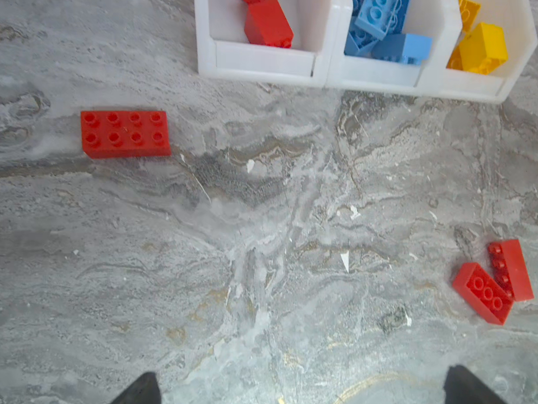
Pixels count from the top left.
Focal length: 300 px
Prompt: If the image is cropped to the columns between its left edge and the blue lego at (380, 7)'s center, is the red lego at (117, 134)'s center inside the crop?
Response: yes

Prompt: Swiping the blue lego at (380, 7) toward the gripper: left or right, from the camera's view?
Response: left

